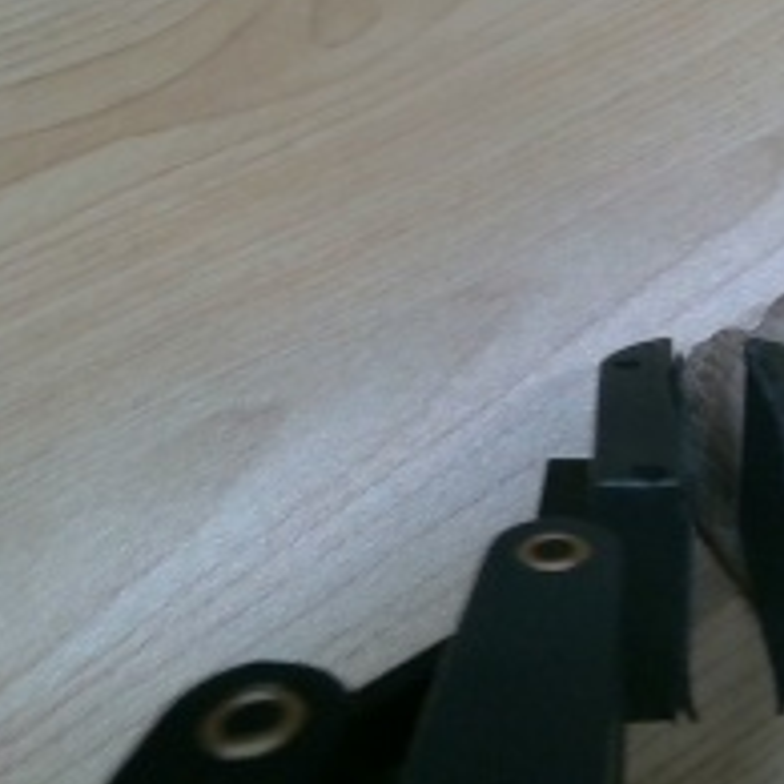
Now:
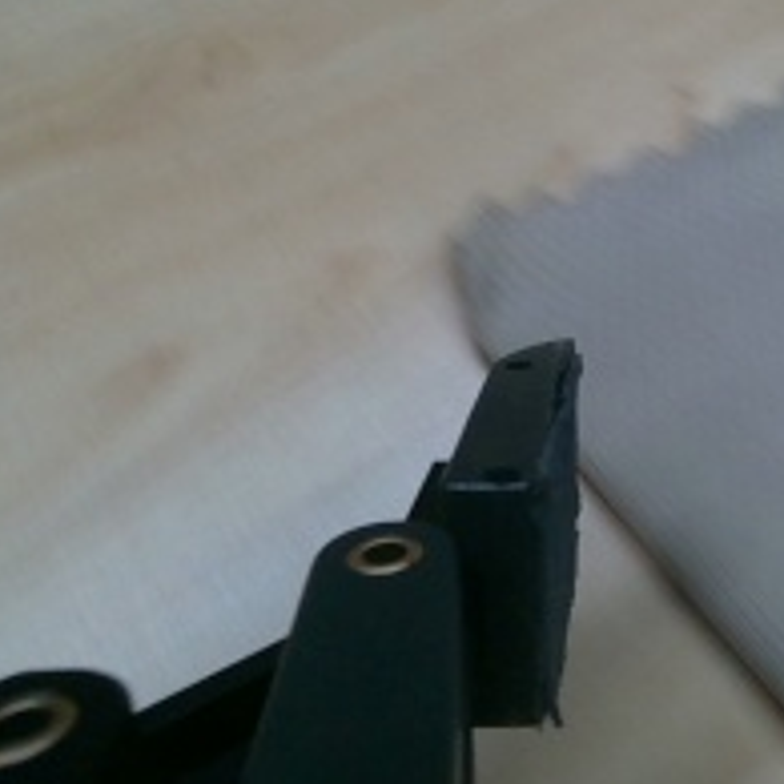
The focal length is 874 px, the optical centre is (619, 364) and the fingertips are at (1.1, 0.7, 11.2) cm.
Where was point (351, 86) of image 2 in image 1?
[501, 47]
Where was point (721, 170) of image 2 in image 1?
out of view
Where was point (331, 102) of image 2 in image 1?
[475, 69]
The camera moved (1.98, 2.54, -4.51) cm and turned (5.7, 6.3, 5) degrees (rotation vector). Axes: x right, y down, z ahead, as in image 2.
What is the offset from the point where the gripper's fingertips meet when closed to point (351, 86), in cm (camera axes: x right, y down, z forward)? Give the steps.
Match in image 1: (501, 47)
Lens distortion: small
Without the rotation = (501, 47) rotated by (-5.7, -6.3, -5) degrees = (383, 152)
Disparity in y = 152 - 86 = 66 px
Pixels from centre = 152 - 364 = -212 px
Depth = (focal length × move down - pixels from centre × move ahead) / disparity = (874 × 2.54 - (-212) × (-4.51)) / 66 = (2219.96 - 956.12) / 66 = 1263.84 / 66 = 19.1 cm
Right of the camera = (x - centre x) × depth / focal length = (351 - 619) × 19.1 / 874 = -5.9 cm
Down from the camera = (y - centre y) × depth / focal length = (86 - 364) × 19.1 / 874 = -6.1 cm
Offset = (right, down, depth) - fingertips = (-5.9, -6.1, 19.1) - (1.1, 0.7, 11.2) = (-7.0, -6.8, 7.9) cm
Between the fingers? no
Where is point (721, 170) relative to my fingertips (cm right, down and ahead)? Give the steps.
Match in image 1: out of view, so can't triangulate
Depth by eye ≈ 18.3 cm
Right of the camera = (x - centre x) × depth / focal length = (721 - 619) × 18.3 / 874 = 2.1 cm
Down from the camera = (y - centre y) × depth / focal length = (170 - 364) × 18.3 / 874 = -4.1 cm
Offset = (right, down, depth) - fingertips = (2.1, -4.1, 18.3) - (1.1, 0.7, 11.2) = (1.0, -4.8, 7.1) cm
Between the fingers? no
